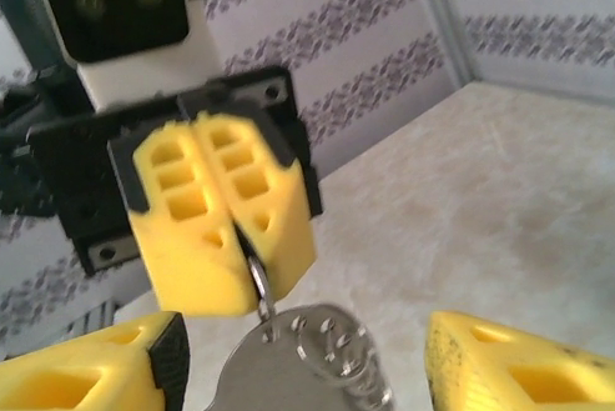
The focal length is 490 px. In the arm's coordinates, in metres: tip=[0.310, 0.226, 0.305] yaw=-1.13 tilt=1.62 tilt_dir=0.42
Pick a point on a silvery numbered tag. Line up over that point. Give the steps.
Silvery numbered tag: pixel (305, 385)
Where the gripper would land: below the image
Offset right in the image ≈ -0.014 m
Offset up in the image ≈ 0.018 m
Image right, in the arm's axes = (cos(yaw), sin(yaw)) = (cos(-1.13), sin(-1.13)) = (0.427, -0.904)
Image up, in the arm's axes = (-sin(yaw), cos(yaw)) = (0.904, 0.427)
Move = offset right × image right + offset up × image up = -0.014 × (0.427, -0.904) + 0.018 × (0.904, 0.427) = (0.010, 0.020) m
New position = tip + move = (0.310, 0.226) + (0.010, 0.020) = (0.320, 0.246) m
Distance to move = √(0.010² + 0.020²) = 0.022 m
Lined up before the move (within 0.02 m)? 0.022 ≥ 0.02, so no
